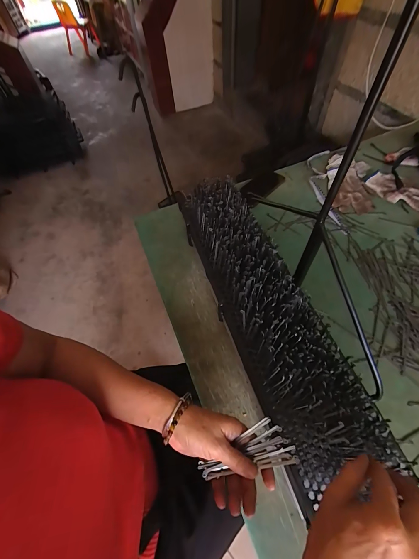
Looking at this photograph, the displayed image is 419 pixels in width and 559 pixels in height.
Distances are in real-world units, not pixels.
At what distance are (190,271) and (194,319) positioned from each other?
12.1cm

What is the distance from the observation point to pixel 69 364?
322 mm

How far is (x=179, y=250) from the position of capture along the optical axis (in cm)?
59.8

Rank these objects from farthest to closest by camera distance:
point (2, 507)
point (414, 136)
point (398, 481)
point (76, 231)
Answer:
point (76, 231) > point (414, 136) > point (398, 481) > point (2, 507)

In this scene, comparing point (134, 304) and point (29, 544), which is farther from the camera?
point (134, 304)

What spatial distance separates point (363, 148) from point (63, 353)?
1010 mm

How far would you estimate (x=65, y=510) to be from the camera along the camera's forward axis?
0.651 ft

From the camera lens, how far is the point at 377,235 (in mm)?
601

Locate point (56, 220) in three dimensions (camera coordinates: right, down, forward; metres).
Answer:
(-1.118, -0.431, 1.748)

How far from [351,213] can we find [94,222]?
1.61m

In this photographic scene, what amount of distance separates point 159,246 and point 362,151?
0.74 meters

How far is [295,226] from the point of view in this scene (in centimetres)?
64.9

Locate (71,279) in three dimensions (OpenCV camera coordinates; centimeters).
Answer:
(-78.5, 0.1, 136.4)

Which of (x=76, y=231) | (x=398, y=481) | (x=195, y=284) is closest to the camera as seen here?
(x=398, y=481)

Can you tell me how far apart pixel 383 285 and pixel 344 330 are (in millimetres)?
149

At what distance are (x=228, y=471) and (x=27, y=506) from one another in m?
0.21

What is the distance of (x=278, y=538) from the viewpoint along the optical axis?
0.33 metres

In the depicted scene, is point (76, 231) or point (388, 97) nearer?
point (388, 97)

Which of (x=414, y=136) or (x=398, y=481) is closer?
(x=398, y=481)

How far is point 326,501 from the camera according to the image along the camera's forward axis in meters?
0.22

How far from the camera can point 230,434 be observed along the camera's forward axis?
0.30 meters

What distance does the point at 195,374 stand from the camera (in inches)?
17.51

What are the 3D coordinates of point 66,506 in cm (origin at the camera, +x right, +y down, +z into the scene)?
(-12.0, 19.0, 20.1)
